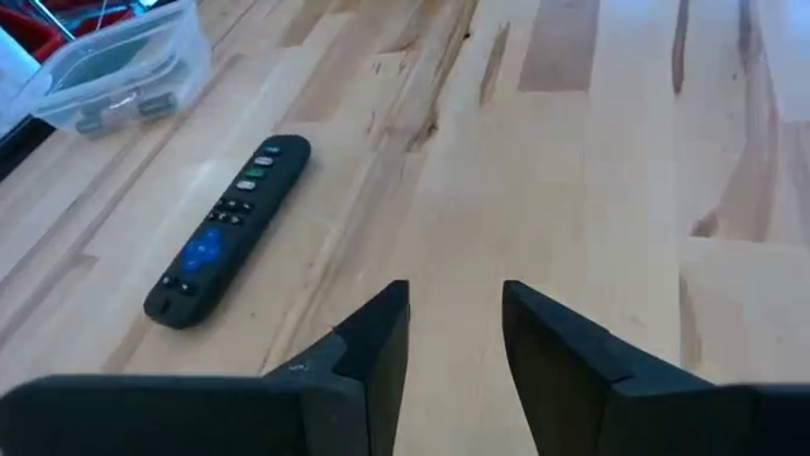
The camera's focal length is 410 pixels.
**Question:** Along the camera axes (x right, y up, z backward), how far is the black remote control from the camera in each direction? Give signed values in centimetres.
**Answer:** (-12.3, -3.6, -22.2)

